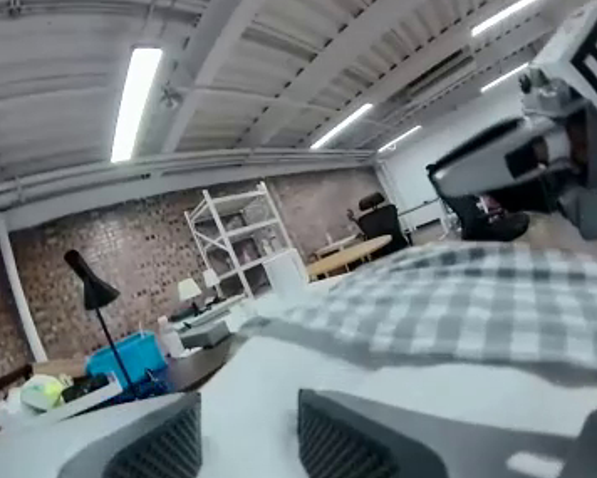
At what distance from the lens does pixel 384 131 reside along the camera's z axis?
5414 millimetres

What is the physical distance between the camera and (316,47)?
2.62 meters

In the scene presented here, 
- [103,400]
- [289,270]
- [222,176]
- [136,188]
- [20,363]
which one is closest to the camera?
[103,400]

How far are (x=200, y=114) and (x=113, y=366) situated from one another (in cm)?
293.0

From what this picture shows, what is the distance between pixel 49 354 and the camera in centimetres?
152.0

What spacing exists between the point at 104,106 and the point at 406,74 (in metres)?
4.12

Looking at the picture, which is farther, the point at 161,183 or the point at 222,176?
the point at 222,176

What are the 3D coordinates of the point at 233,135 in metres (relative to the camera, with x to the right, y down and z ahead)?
(-0.915, -1.581, 3.626)

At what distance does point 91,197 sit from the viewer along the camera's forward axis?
226.5 centimetres

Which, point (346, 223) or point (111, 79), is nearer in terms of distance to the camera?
point (111, 79)

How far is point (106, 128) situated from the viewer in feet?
6.75

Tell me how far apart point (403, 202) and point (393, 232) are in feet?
10.14

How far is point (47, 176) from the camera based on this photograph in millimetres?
1650

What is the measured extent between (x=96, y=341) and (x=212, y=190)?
2.49m

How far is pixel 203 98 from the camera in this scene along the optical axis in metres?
2.55

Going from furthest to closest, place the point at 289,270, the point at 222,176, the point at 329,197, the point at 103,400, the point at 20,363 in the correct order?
the point at 329,197 → the point at 222,176 → the point at 20,363 → the point at 289,270 → the point at 103,400

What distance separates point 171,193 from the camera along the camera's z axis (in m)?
3.03

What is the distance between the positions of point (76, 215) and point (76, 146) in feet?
2.48

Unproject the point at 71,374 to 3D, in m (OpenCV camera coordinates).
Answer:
(-0.845, 0.512, 0.634)

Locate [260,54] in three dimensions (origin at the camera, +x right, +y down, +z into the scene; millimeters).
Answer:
(-309, -1931, 2365)

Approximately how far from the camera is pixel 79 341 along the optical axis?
1769 millimetres

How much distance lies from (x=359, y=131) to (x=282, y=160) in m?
1.81

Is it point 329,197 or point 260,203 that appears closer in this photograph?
point 260,203
